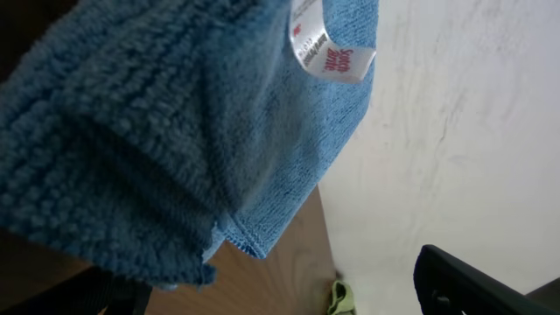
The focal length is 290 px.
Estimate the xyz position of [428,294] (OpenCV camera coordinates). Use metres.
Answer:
(0.045, 0.042, 0.086)

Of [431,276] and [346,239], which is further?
[346,239]

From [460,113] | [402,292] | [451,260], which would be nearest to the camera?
[451,260]

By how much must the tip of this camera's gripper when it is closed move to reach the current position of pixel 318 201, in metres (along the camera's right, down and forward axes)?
(0.060, 0.036, 0.361)

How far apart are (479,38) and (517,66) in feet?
0.137

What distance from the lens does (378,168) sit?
386 millimetres

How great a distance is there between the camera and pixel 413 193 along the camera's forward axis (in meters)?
0.405

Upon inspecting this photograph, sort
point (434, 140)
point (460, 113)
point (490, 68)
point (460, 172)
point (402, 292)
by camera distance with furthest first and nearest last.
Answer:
point (402, 292)
point (460, 172)
point (434, 140)
point (460, 113)
point (490, 68)

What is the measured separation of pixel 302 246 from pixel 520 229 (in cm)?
30.1

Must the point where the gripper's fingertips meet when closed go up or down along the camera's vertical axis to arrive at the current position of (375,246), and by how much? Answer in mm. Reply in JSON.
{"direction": "down", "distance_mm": 147}

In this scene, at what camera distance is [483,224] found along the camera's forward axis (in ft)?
1.327

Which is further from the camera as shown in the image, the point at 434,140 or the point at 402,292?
the point at 402,292

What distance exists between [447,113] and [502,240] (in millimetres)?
267

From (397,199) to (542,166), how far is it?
0.173m

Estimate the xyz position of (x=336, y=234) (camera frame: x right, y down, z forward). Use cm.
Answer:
(11.4, 16.3, 60.1)

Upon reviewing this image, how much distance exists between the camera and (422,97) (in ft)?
0.922

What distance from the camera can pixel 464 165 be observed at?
0.330 m

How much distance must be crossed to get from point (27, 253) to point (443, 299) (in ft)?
0.432

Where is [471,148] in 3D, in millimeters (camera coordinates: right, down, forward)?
(206, -11, 308)

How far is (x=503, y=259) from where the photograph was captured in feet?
1.502

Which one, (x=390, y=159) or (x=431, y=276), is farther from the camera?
(x=390, y=159)

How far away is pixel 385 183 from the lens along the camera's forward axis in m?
0.406

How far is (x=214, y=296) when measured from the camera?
21.4cm

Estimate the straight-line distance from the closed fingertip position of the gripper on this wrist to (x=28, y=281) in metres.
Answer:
0.086

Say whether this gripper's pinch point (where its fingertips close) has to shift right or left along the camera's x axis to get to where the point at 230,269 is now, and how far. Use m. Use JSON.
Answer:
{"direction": "left", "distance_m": 0.041}

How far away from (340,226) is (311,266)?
10.2 cm

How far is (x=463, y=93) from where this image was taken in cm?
26.2
